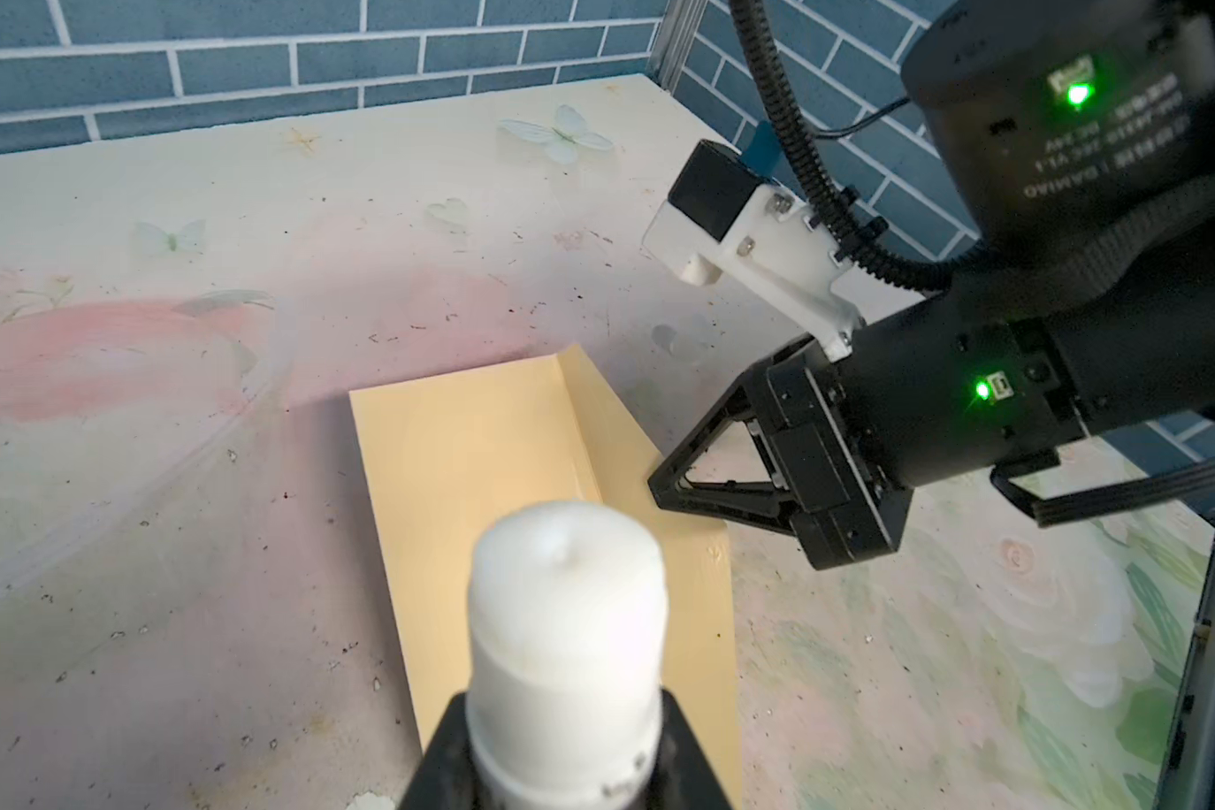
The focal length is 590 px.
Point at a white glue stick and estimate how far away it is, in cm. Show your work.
Pixel: (599, 729)
Edges: (472, 676), (659, 679)
Size in pixels = √((659 − 472)² + (679 − 676)²) = 187 px
Physical size ≈ 2.2 cm
Depth = focal length × physical size / size in pixels = 590 × 2.2 / 187 = 6.9 cm
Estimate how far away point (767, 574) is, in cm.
35.5
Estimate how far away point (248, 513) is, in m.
0.300
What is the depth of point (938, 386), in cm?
18.1
